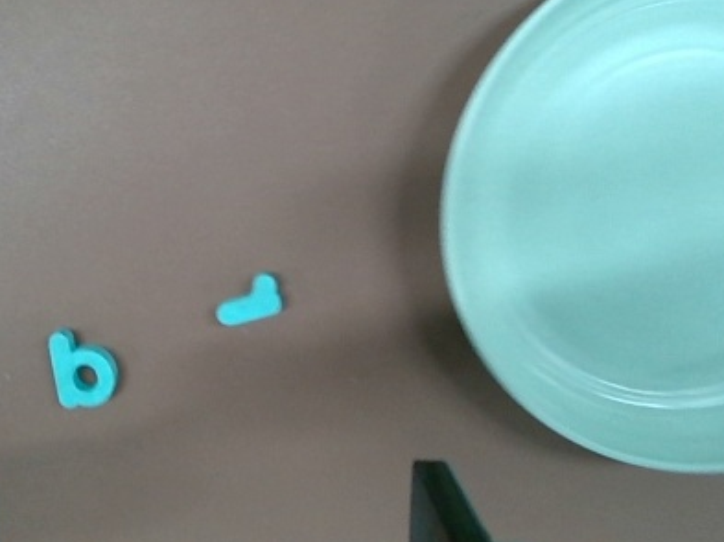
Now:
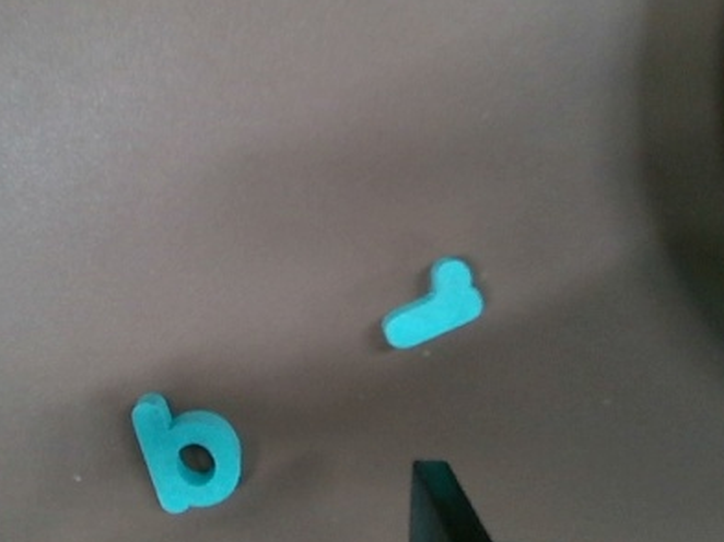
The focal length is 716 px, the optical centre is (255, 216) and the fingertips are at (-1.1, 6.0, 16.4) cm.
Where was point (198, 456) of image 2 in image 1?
[88, 373]
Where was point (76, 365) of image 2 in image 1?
[17, 303]
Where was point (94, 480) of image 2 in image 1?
[18, 379]
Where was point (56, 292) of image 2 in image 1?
[11, 253]
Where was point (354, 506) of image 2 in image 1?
[185, 421]
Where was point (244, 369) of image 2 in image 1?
[126, 322]
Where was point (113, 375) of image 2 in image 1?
[40, 312]
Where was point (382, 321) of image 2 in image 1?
[217, 305]
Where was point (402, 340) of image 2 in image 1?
[227, 319]
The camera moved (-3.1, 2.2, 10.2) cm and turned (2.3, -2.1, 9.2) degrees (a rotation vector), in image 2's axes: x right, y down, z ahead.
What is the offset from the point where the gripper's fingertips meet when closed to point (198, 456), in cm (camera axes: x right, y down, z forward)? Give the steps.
Match in image 1: (88, 373)
Lens distortion: small
With the camera's turn undone = (88, 373) rotated by (-2.3, 2.1, -9.2) degrees = (143, 425)
Disparity in x = 143 - 198 = -55 px
Pixels from centre = 143 - 255 = -112 px
Depth = (focal length · move right - pixels from centre · move ahead) / disparity = (716 · (-3.1) - (-112) · 10.2) / (-55) = (-2219.6 - (-1142.4)) / (-55) = -1077.2 / (-55) = 19.6 cm
Right of the camera = (x - centre x) · depth / focal length = (198 - 255) · 19.6 / 716 = -1.6 cm
Down from the camera = (y - centre y) · depth / focal length = (456 - 216) · 19.6 / 716 = 6.6 cm
Offset = (right, down, depth) - fingertips = (-1.6, 6.6, 19.6) - (-1.1, 6.0, 16.4) = (-0.5, 0.6, 3.2) cm
Would closing now pinch that exact spot? no
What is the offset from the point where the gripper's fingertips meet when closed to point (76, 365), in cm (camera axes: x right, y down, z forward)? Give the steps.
Match in image 1: (17, 303)
Lens distortion: small
With the camera's turn undone = (17, 303) rotated by (-2.3, 2.1, -9.2) degrees = (63, 366)
Disparity in x = 63 - 76 = -13 px
Pixels from centre = 63 - 255 = -192 px
Depth = (focal length · move right - pixels from centre · move ahead) / disparity = (716 · (-3.1) - (-192) · 10.2) / (-13) = (-2219.6 - (-1958.4)) / (-13) = -261.2 / (-13) = 20.1 cm
Right of the camera = (x - centre x) · depth / focal length = (76 - 255) · 20.1 / 716 = -5.0 cm
Down from the camera = (y - centre y) · depth / focal length = (365 - 216) · 20.1 / 716 = 4.2 cm
Offset = (right, down, depth) - fingertips = (-5.0, 4.2, 20.1) - (-1.1, 6.0, 16.4) = (-3.9, -1.8, 3.7) cm
Would closing now pinch that exact spot? no
